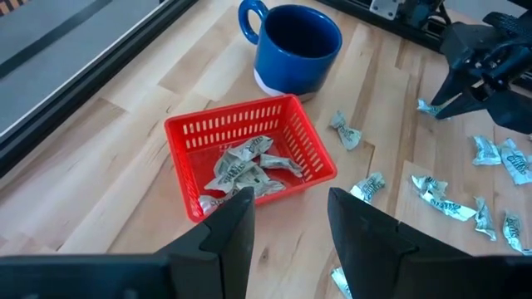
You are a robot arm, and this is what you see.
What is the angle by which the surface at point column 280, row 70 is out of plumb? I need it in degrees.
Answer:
0 degrees
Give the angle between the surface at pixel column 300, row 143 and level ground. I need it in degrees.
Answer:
79 degrees
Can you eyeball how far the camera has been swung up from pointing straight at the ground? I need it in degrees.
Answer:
31 degrees
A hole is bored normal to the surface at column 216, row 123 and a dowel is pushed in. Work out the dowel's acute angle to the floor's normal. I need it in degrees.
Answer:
81 degrees
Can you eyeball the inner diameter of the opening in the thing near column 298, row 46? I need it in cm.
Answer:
9.4 cm
